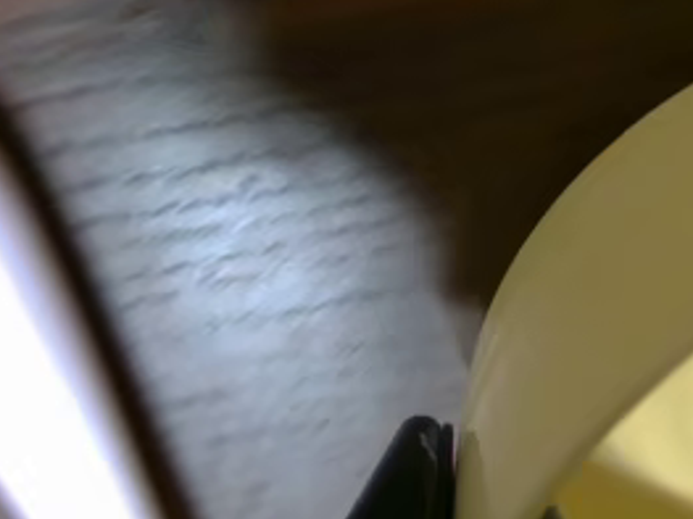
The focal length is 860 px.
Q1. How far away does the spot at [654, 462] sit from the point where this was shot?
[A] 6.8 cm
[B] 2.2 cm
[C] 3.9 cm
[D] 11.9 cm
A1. D

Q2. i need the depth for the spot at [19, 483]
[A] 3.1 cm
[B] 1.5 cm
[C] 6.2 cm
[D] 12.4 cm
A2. D

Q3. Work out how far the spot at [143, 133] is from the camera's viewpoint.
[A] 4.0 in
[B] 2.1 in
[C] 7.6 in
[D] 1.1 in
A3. A

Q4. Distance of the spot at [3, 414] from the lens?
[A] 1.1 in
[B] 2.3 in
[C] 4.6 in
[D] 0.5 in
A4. C

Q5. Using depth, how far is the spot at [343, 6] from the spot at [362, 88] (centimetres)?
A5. 1.0 cm

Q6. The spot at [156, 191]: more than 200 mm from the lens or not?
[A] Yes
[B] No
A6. B

